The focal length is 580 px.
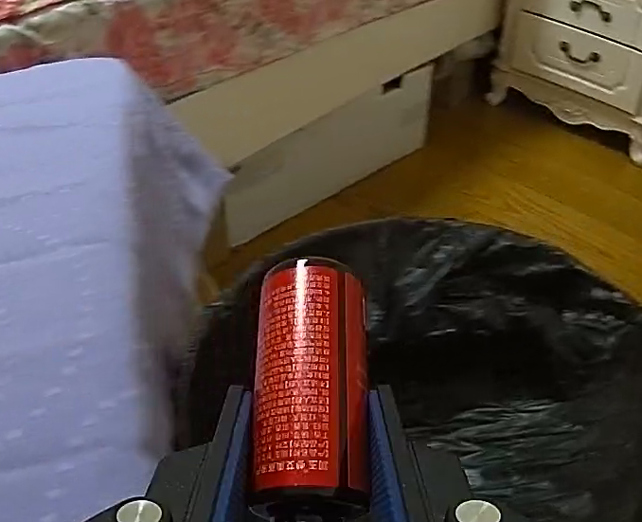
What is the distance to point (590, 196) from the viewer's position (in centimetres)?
140.2

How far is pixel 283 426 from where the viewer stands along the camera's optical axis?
10.5 centimetres

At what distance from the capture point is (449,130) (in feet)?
5.280

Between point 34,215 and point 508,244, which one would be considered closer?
point 34,215

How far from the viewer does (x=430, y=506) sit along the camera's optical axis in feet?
0.270

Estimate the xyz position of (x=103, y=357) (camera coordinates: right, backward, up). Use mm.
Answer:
(-76, -193, -34)

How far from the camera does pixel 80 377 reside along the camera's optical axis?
0.186 m

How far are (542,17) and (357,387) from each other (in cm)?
166.8

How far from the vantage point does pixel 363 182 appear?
4.587 feet

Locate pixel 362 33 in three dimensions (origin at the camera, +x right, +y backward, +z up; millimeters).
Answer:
(84, -1115, 457)

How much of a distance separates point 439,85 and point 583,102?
1.440 ft

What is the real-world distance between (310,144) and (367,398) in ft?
3.649

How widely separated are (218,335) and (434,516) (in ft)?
0.768

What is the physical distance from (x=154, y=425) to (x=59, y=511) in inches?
1.91

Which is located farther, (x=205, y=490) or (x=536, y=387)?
(x=536, y=387)

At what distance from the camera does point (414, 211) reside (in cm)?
132.1

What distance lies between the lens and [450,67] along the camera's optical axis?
5.053 feet

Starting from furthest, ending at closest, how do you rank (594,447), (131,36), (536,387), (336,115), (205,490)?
(336,115)
(131,36)
(536,387)
(594,447)
(205,490)

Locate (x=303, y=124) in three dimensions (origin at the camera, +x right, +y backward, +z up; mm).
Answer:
(-34, -1118, 265)

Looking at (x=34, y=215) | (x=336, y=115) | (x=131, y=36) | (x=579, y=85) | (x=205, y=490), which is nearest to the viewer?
(x=205, y=490)

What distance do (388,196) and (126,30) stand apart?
0.799 m

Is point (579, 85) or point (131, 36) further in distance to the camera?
point (579, 85)

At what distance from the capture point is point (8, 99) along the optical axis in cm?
35.5
